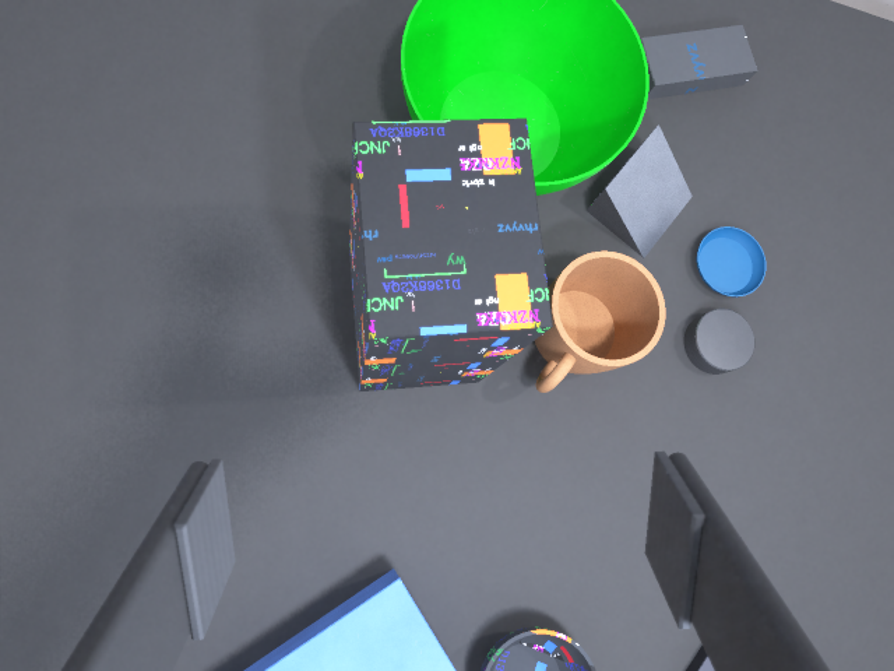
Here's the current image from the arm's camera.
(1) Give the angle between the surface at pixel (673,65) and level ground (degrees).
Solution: 0
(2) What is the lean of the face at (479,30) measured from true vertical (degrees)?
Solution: 28
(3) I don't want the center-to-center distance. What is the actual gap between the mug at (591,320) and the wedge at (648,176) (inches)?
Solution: 2
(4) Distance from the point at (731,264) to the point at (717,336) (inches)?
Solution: 3
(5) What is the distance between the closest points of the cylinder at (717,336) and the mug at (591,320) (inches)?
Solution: 2
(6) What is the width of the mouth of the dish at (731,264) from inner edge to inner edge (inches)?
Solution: 2
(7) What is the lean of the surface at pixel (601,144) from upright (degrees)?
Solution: 23
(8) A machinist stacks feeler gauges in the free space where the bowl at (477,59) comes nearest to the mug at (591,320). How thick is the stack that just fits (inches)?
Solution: 2
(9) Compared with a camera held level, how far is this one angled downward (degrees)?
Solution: 76
